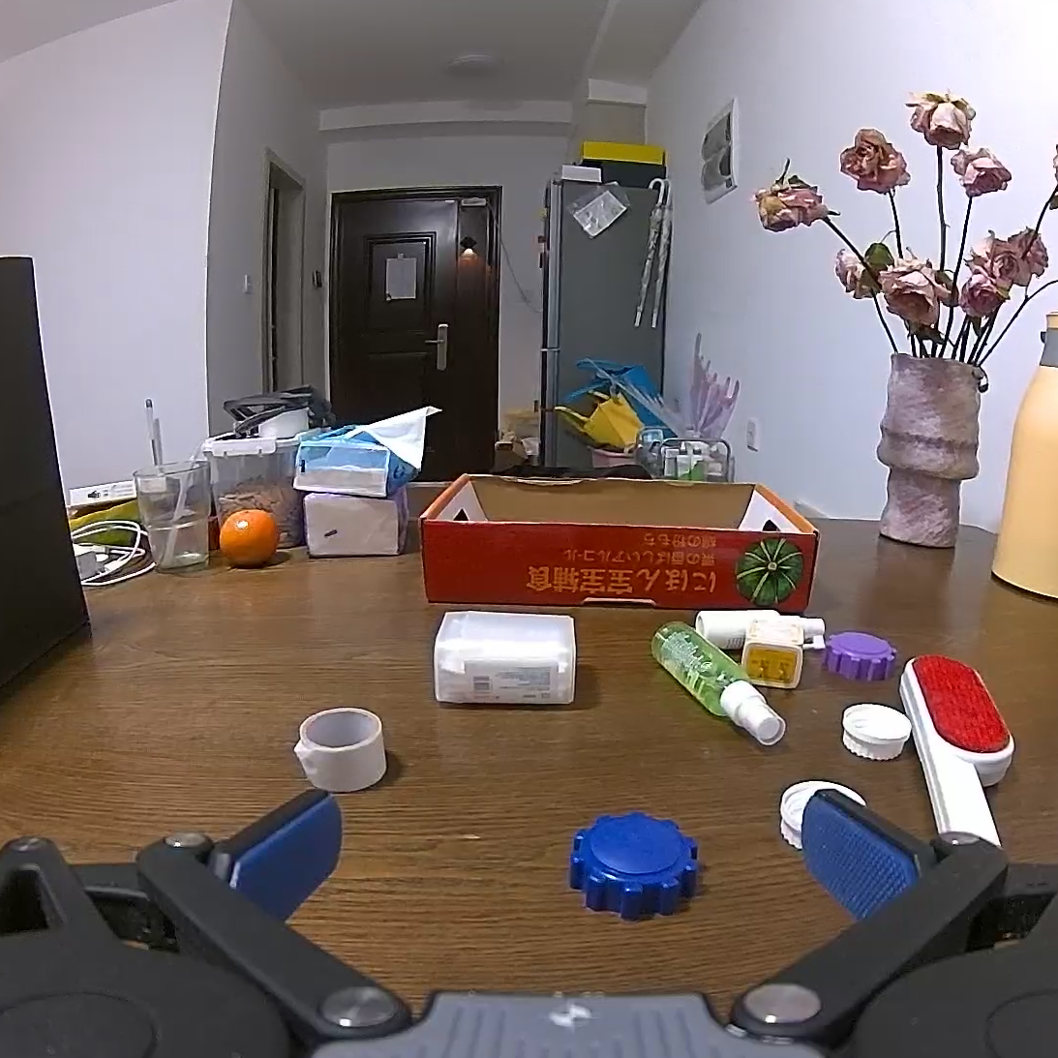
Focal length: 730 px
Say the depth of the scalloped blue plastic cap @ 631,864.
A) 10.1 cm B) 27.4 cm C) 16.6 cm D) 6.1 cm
B) 27.4 cm
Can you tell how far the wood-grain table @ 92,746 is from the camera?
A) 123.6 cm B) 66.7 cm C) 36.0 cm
C) 36.0 cm
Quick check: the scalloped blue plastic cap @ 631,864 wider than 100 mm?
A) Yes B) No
B) No
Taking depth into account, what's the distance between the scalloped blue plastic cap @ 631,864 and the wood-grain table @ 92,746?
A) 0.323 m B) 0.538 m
A) 0.323 m
